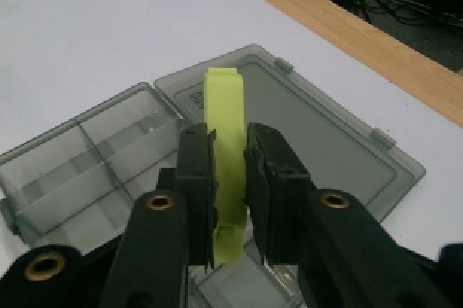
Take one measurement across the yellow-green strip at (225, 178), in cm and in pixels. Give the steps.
True size ≈ 5.7 cm
Edge pixels: (223, 68), (227, 262)
Size in pixels = √((227 − 223)² + (262 − 68)²) = 194 px
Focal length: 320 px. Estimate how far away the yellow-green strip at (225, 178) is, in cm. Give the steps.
Distance = focal length × true size / size in pixels = 320 × 5.7 / 194 = 9.4 cm
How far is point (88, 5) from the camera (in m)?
0.408
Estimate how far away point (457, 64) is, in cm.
138.4
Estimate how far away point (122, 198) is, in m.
0.252
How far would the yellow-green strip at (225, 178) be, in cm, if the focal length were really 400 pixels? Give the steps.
Distance = focal length × true size / size in pixels = 400 × 5.7 / 194 = 11.8 cm
